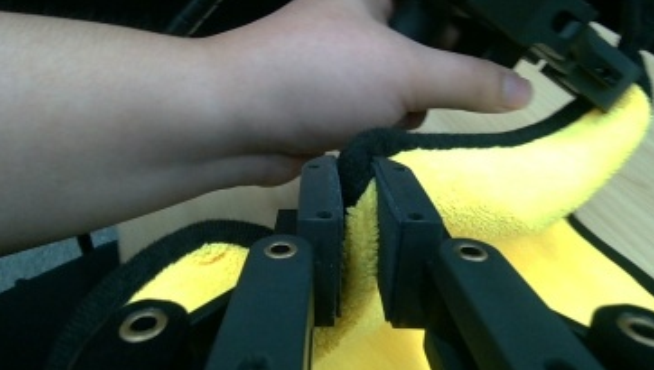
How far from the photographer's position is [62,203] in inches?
5.00

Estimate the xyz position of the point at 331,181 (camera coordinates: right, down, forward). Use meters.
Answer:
(0.001, -0.001, 0.092)

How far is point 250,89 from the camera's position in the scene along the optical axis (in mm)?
131

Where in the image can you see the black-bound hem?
(364, 154)

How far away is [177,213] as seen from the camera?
0.780 feet

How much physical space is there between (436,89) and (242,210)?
14.3 centimetres

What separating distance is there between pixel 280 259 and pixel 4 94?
103 mm

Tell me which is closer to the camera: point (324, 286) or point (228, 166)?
point (324, 286)

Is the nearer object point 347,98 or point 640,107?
point 347,98

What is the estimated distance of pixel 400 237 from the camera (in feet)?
0.246

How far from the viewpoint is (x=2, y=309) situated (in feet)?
0.835

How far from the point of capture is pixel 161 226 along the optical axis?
0.232m

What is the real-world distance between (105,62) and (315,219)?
9.3 cm

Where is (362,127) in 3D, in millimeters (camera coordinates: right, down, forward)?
(13, -21, 143)

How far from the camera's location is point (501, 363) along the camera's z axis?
0.049 m

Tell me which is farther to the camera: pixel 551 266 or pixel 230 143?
pixel 551 266

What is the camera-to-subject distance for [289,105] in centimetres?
13.4

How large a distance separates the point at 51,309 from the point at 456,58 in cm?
28.6
